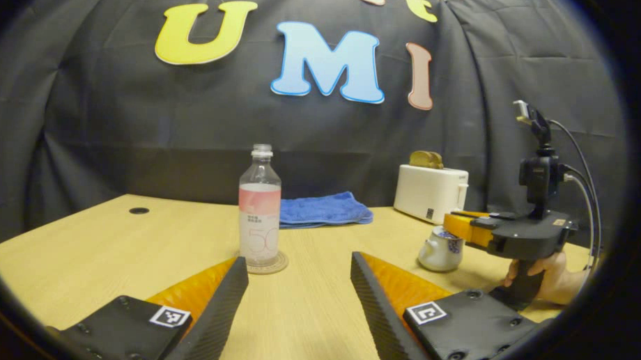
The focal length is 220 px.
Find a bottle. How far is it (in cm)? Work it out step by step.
Location: (259, 181)
Edge pixels: (239, 205), (279, 205)
Size in pixels = 279 − 239 = 40 px
Actual size ≈ 5.9 cm
Depth = focal length × actual size ÷ size in pixels = 220 × 5.9 ÷ 40 = 32.5 cm
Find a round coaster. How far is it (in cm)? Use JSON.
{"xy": [259, 270], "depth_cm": 30.4}
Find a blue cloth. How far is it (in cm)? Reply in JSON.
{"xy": [306, 212], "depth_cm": 56.9}
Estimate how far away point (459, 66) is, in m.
0.76
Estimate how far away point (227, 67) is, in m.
0.61
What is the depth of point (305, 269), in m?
0.33
